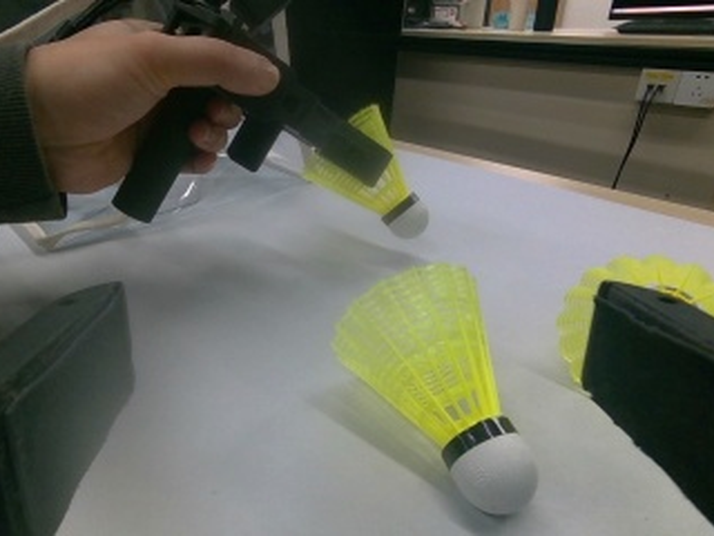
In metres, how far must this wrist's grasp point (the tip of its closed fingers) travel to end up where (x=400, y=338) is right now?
0.070

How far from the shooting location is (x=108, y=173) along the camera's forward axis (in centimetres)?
23.8

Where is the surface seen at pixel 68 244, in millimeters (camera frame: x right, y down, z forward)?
(-205, -17, 325)

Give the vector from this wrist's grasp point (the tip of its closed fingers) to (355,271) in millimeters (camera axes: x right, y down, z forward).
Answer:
(0, -4, 195)

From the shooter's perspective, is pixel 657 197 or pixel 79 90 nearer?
pixel 79 90

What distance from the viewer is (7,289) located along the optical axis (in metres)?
0.275

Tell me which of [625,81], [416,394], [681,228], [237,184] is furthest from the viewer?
[625,81]

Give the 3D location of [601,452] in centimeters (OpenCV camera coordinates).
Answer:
(9.1, 6.9, 19.0)

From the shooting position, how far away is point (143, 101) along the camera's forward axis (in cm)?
21.2

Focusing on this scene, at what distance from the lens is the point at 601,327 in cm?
9.0

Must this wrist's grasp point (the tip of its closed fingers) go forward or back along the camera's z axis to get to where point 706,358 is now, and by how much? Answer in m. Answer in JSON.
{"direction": "back", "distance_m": 0.044}

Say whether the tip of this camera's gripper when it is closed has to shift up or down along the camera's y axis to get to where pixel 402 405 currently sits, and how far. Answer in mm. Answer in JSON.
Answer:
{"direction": "down", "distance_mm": 44}

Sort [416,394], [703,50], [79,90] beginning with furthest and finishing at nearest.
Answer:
[703,50], [79,90], [416,394]

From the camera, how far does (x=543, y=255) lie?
1.094 ft

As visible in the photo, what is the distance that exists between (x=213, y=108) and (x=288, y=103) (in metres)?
0.041

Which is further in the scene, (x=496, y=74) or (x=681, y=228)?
(x=496, y=74)

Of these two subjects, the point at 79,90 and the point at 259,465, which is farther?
the point at 79,90

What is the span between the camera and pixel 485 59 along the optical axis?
1.496 metres

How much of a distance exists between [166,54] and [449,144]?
5.111 ft

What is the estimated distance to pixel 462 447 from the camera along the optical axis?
15.9 cm

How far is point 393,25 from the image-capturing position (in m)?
1.367

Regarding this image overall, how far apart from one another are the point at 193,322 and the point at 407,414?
131mm

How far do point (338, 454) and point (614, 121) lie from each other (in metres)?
1.439

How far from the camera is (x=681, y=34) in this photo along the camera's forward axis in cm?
122.5

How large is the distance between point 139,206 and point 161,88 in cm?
6.8

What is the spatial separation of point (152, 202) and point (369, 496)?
0.602 ft

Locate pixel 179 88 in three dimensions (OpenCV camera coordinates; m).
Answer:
(-0.090, -0.091, 0.238)
